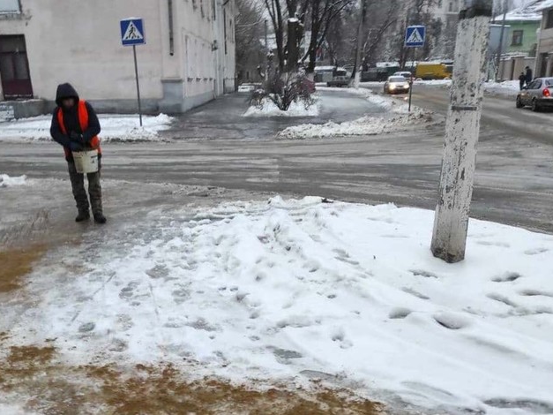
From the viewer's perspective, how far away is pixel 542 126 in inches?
668

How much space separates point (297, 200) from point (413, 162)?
14.4ft

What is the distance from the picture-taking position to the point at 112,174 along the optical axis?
9346 mm

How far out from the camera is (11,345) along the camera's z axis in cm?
320

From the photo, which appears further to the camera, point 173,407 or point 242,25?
point 242,25

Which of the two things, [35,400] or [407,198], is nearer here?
[35,400]

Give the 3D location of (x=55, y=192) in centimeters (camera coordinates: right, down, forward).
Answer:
(-365, -26, 772)

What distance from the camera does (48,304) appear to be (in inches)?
150

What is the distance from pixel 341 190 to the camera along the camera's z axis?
8003 millimetres

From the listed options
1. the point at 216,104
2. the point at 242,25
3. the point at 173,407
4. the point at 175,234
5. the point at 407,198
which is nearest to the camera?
the point at 173,407

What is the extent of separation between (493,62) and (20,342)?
6855cm

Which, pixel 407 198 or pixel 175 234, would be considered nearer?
pixel 175 234

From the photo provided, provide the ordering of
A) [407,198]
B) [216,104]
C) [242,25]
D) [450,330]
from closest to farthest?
[450,330], [407,198], [216,104], [242,25]

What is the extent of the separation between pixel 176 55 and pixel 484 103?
16006 millimetres

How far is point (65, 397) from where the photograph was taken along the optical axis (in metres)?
2.68

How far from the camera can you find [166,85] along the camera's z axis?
21312 mm

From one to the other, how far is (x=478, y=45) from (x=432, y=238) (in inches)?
64.9

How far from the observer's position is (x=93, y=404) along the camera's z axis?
8.65 ft

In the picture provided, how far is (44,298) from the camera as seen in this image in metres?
3.91

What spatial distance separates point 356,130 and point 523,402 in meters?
13.8

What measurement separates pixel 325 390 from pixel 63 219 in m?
4.70

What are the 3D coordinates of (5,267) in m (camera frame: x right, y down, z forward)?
(-2.70, 0.60, 4.63)

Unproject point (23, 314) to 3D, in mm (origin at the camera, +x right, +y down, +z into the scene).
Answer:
(-1975, 837, 3633)
